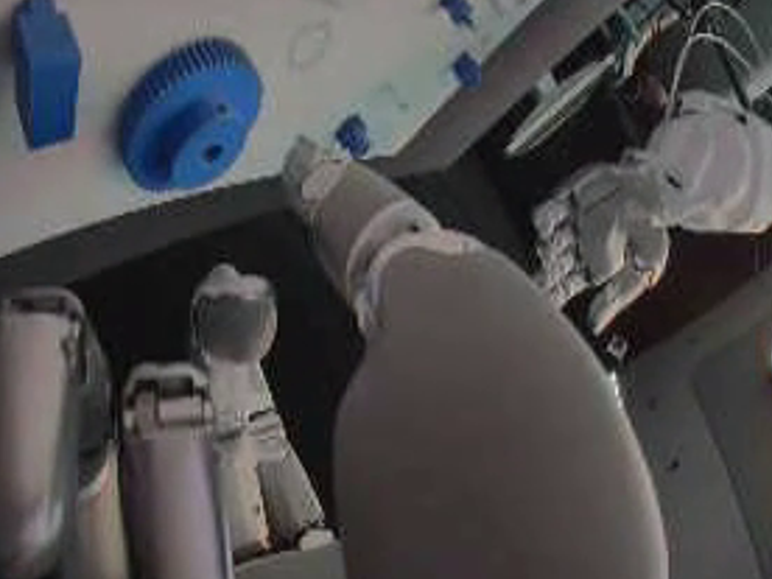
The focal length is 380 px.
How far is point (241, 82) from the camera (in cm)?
13.1
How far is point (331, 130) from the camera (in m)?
0.254
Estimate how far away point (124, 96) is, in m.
0.112
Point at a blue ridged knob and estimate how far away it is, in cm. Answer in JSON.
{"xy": [194, 110], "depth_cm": 12.1}
